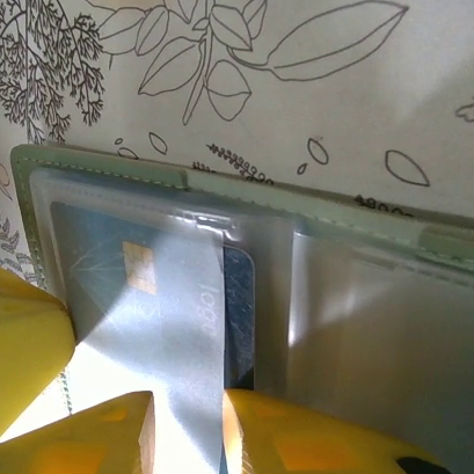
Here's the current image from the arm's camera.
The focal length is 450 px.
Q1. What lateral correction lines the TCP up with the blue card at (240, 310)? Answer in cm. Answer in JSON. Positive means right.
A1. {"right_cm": 0.9}

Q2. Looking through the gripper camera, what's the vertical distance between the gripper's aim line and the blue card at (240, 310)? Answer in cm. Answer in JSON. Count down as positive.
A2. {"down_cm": -2.4}

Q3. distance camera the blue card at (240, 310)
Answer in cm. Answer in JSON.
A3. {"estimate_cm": 8.5}

